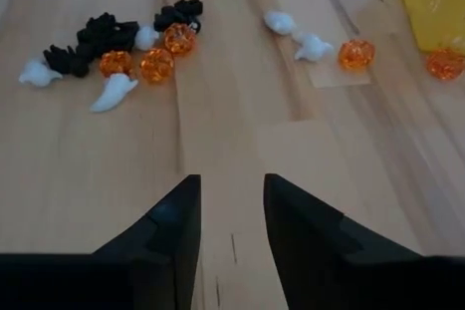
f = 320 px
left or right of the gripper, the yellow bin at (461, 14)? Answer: right
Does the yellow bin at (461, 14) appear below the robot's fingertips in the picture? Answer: no
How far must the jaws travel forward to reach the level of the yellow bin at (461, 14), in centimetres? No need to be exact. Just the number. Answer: 12
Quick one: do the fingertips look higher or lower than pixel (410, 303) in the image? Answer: higher
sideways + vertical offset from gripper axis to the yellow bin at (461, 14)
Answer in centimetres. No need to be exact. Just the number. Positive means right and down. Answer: 15, -5
